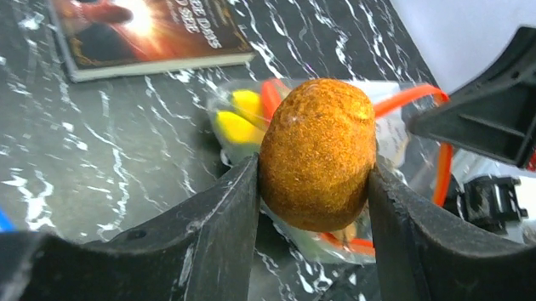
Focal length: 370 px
The breadth of the brown fruit at (318,141) is about 42 mm.
From the viewpoint of this photo, the brown fruit at (318,141) is 128 mm away.
